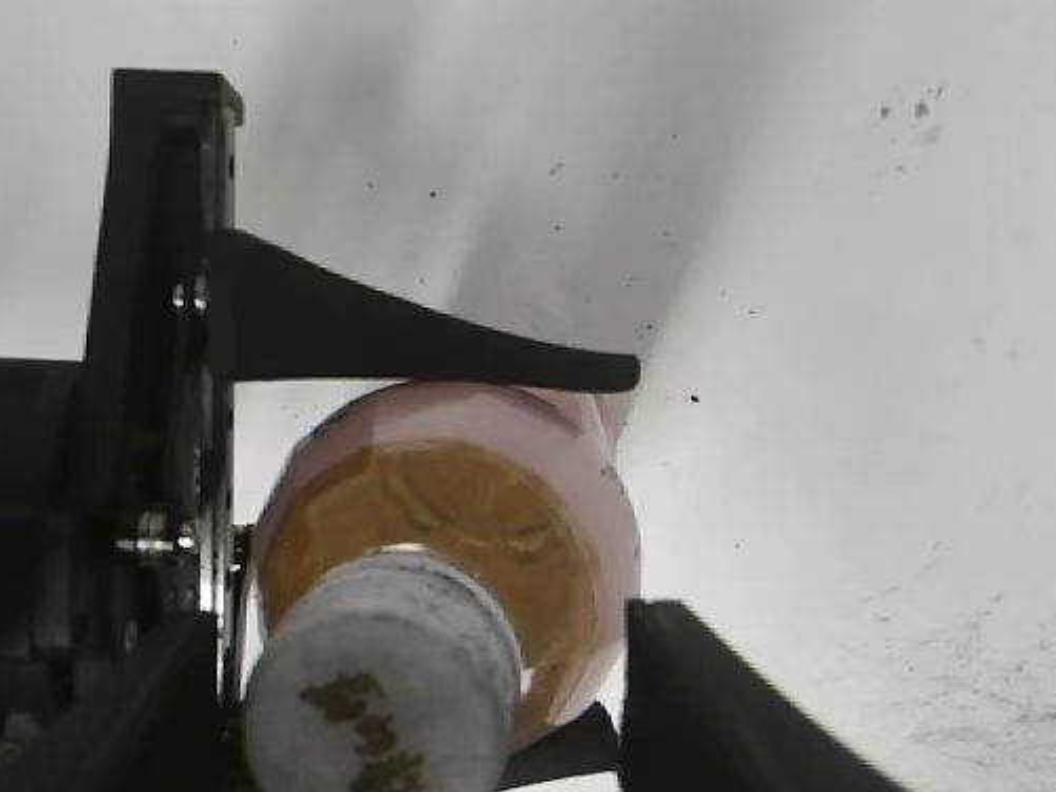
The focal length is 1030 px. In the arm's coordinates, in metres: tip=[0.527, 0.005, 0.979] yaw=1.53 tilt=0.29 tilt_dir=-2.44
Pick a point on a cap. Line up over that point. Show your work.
Cap: pixel (382, 727)
Where the gripper would land: (425, 683)
Offset right in the picture ≈ -0.002 m
Offset up in the picture ≈ 0.001 m
Picture right, in the arm's axes = (cos(yaw), sin(yaw)) = (cos(1.53), sin(1.53)) = (0.041, 0.999)
Picture up, in the arm's axes = (-sin(yaw), cos(yaw)) = (-0.999, 0.041)
Move = offset right × picture right + offset up × picture up = -0.002 × (0.041, 0.999) + 0.001 × (-0.999, 0.041) = (-0.001, -0.002) m
Target = tip + move = (0.527, 0.005) + (-0.001, -0.002) = (0.526, 0.003) m
Distance to move = √((-0.001)² + (-0.002)²) = 0.002 m
Lined up before the move (within 0.02 m)? 0.002 < 0.02, so yes
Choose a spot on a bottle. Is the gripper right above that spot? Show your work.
Bottle: pixel (452, 517)
Where the gripper would land: (425, 683)
Offset right in the picture ≈ -0.001 m
Offset up in the picture ≈ 0.014 m
Picture right, in the arm's axes = (cos(yaw), sin(yaw)) = (cos(1.53), sin(1.53)) = (0.041, 0.999)
Picture up, in the arm's axes = (-sin(yaw), cos(yaw)) = (-0.999, 0.041)
Move = offset right × picture right + offset up × picture up = -0.001 × (0.041, 0.999) + 0.014 × (-0.999, 0.041) = (-0.014, 0.000) m
Target = tip + move = (0.527, 0.005) + (-0.014, 0.000) = (0.513, 0.005) m
Distance to move = √((-0.014)² + 0.000²) = 0.014 m
Lined up (within 0.02 m)? 0.014 < 0.02, so yes
